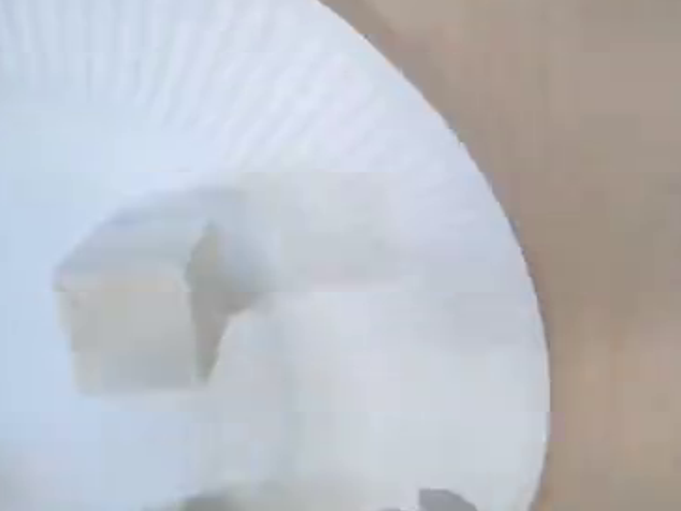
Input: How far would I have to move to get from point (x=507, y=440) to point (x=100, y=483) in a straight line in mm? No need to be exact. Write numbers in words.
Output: seventy-four millimetres
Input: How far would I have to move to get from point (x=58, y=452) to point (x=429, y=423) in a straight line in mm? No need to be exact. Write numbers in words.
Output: sixty-seven millimetres
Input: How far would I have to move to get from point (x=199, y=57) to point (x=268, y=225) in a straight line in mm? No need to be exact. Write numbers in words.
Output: twenty-eight millimetres
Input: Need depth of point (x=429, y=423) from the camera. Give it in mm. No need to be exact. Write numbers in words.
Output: one hundred sixty-three millimetres
